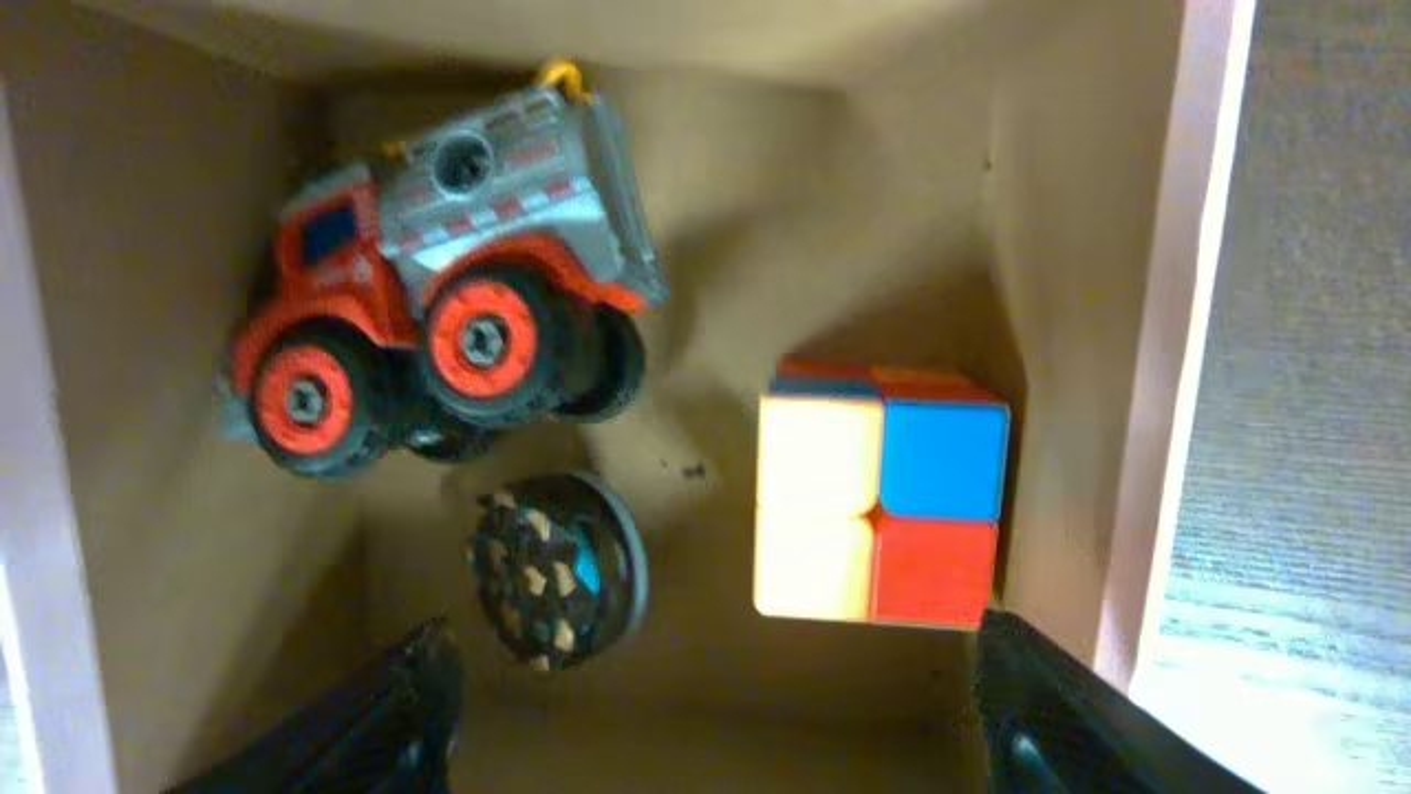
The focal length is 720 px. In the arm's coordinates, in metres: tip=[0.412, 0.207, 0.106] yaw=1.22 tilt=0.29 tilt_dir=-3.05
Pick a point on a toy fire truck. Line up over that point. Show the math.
Toy fire truck: at (444, 331)
Where the gripper would land: (751, 455)
Gap right in the image ≈ -0.058 m
Gap up in the image ≈ 0.039 m
Image right, in the arm's axes = (cos(yaw), sin(yaw)) = (cos(1.22), sin(1.22)) = (0.344, 0.939)
Image up, in the arm's axes = (-sin(yaw), cos(yaw)) = (-0.939, 0.344)
Move = gap right · image right + gap up · image up = -0.058 · (0.344, 0.939) + 0.039 · (-0.939, 0.344) = (-0.057, -0.041) m
New position = tip + move = (0.412, 0.207) + (-0.057, -0.041) = (0.355, 0.166) m
Distance to move = √((-0.057)² + (-0.041)²) = 0.070 m
Lined up before moving (within 0.02 m)? 0.070 ≥ 0.02, so no
